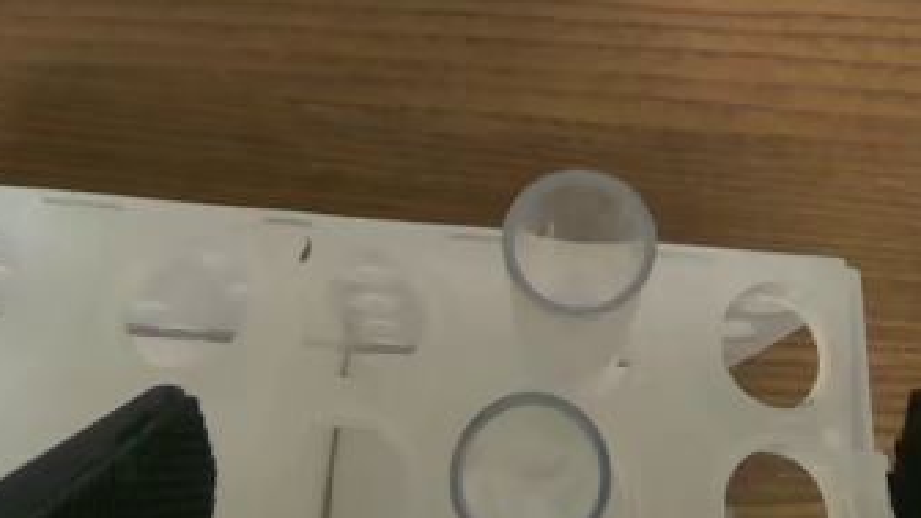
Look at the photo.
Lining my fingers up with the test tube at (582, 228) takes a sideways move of 0.4cm to the right.
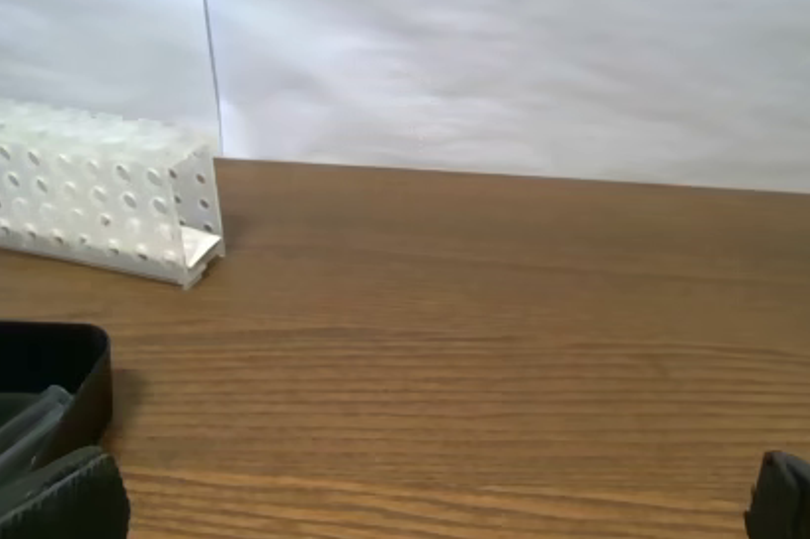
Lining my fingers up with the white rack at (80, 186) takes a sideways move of 25.2cm to the left.
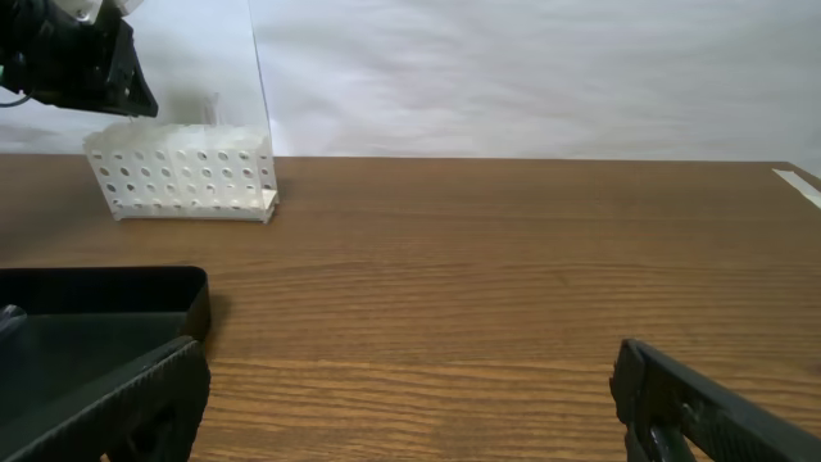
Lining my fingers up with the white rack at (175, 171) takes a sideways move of 25.4cm to the left.
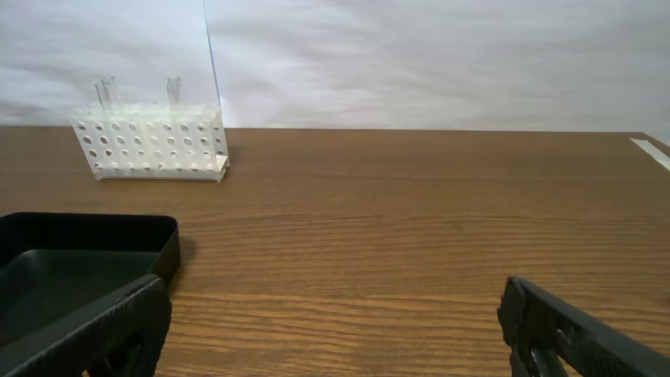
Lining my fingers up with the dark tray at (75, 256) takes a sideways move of 26.6cm to the left.
